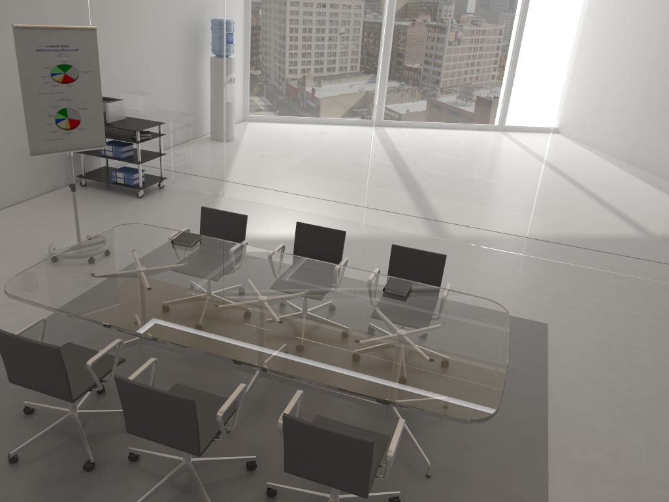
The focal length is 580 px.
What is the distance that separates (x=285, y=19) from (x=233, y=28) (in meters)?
0.66

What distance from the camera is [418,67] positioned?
614 centimetres

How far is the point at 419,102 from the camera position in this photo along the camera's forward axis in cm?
627

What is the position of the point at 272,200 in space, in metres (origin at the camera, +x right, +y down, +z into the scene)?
(-0.79, -0.63, 7.29)

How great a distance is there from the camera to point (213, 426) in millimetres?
2992

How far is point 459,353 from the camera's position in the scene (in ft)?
10.7

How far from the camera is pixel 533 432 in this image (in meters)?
3.79

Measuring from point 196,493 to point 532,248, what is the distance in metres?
4.64

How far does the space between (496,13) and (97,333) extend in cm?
471

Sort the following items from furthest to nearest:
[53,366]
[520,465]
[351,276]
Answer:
1. [351,276]
2. [520,465]
3. [53,366]

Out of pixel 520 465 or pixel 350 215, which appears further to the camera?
pixel 350 215

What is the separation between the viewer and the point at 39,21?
6495 millimetres

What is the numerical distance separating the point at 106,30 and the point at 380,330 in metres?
5.82

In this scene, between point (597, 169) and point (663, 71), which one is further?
point (597, 169)

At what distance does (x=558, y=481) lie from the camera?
342 centimetres

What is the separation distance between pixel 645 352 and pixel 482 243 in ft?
7.27

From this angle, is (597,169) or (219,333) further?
(597,169)

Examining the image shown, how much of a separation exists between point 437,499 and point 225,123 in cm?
524

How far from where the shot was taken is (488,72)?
593 cm

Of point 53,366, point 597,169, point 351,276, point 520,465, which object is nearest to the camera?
point 53,366

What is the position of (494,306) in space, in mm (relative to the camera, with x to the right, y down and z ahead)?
(1048, 366, 3800)

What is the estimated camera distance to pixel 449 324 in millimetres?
3548

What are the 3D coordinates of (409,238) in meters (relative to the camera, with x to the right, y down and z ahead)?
(0.86, -0.14, 6.68)
